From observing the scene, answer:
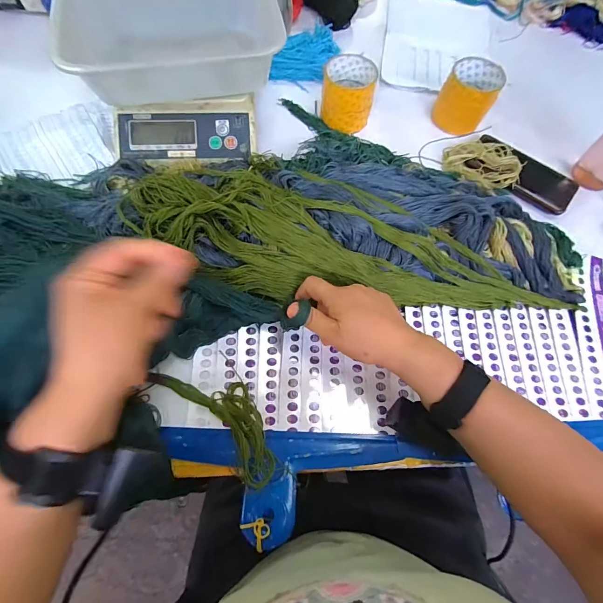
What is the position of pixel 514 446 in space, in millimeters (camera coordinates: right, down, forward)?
(178, 122, 278)

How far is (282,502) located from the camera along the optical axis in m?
0.34

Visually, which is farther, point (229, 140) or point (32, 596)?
point (229, 140)

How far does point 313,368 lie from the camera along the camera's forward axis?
1.305ft

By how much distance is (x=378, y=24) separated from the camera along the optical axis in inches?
26.44

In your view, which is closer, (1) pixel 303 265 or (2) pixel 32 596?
(2) pixel 32 596

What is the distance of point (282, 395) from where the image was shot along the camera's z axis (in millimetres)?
385

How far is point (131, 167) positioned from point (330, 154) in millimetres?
281

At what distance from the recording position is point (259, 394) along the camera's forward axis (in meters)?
0.38

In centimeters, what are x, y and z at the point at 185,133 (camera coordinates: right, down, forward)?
(-16.8, -24.4, 48.2)

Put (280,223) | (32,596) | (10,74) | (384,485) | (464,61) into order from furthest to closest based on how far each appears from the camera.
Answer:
1. (10,74)
2. (464,61)
3. (384,485)
4. (280,223)
5. (32,596)

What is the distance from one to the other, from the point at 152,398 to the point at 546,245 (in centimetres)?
52.5

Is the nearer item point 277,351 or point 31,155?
point 277,351

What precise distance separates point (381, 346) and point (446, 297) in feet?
0.52

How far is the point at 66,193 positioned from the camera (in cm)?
46.7

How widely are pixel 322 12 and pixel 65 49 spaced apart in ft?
1.59

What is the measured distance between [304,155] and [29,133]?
42.4cm

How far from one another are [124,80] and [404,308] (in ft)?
1.54

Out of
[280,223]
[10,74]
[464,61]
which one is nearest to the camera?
[280,223]

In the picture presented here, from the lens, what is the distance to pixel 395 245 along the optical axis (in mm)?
414

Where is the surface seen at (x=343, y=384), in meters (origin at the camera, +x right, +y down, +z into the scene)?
(0.050, 0.099, 0.396)

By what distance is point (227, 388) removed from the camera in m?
0.39

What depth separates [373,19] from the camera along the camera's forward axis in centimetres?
67.8
